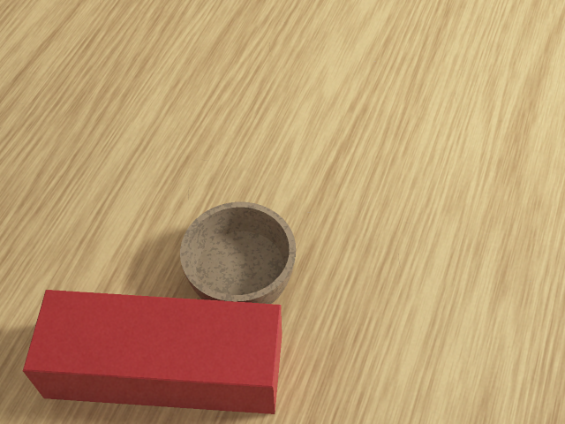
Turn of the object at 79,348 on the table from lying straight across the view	5°
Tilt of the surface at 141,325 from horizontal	0°
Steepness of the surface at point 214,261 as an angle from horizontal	0°
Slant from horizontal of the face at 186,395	90°
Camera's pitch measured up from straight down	34°
